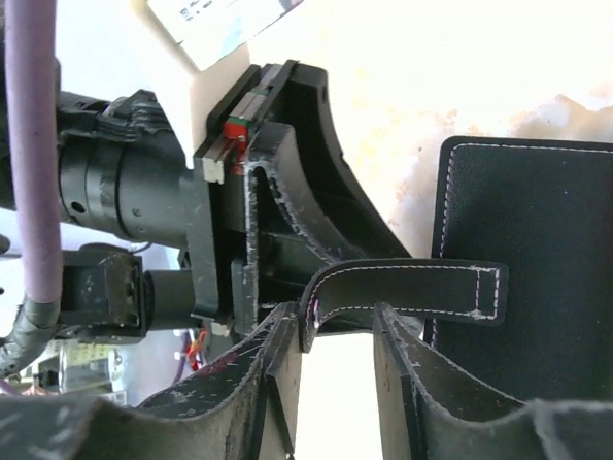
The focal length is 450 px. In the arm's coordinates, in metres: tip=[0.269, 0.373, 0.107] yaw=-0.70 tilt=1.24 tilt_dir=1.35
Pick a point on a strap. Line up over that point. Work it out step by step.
Strap: at (445, 289)
Where the gripper would land: (345, 311)
Offset right in the image ≈ 0.016 m
Offset up in the image ≈ 0.008 m
Image right, in the arm's axes = (cos(yaw), sin(yaw)) = (cos(-0.70), sin(-0.70)) = (0.765, -0.644)
Image up, in the arm's axes = (-sin(yaw), cos(yaw)) = (0.644, 0.765)
Move = offset right × image right + offset up × image up = 0.016 × (0.765, -0.644) + 0.008 × (0.644, 0.765) = (0.017, -0.004) m
Goal = tip + move = (0.269, 0.373) + (0.017, -0.004) = (0.286, 0.369) m
Length of the move = √(0.017² + (-0.004)²) = 0.017 m
Lined up already (within 0.02 m)? 0.017 < 0.02, so yes
